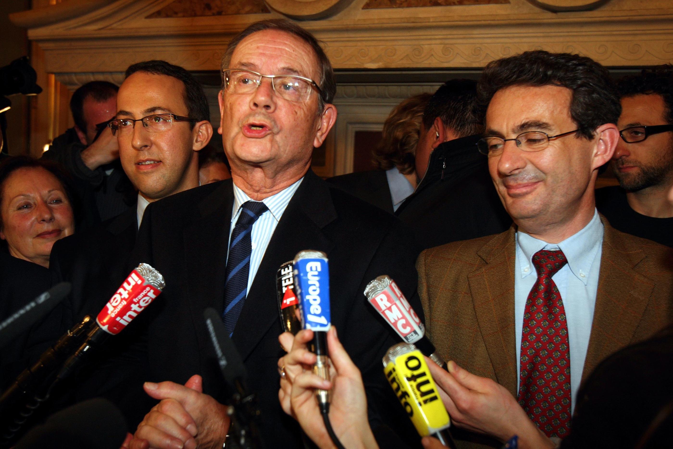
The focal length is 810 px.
Depth-wise, how much farther is the red patterned tie seen at <546, 351> than the blue microphone seen at <315, 308>, in feet?
About 1.0ft.
The navy blue striped tie seen at <239, 262> closer than 9ft to the lens? Write 1 for yes and 0 for no.
1
For this image, is point <496, 130> less than 7ft away from the camera? Write 1 for yes and 0 for no.
1
Give the depth of point <279, 85> relative to the camera. I need it in feet.
About 5.0ft.
Distance of point <445, 299> from the lens, in feet?
About 5.0ft.
